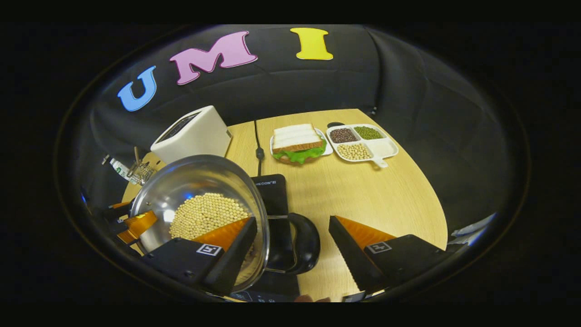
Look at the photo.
> Quick one: depth of the sandwich plate at (297, 145)? Roughly is fine. Say it as you would aloud.
twenty-six centimetres
> I want to know how far pixel (343, 250) is from the camera. Roughly is fine. Say it as you would aloud.
nine centimetres
> How far away from the viewer does pixel (306, 175) sit? Roughly is fine. Say it as you would aloud.
twenty-five centimetres
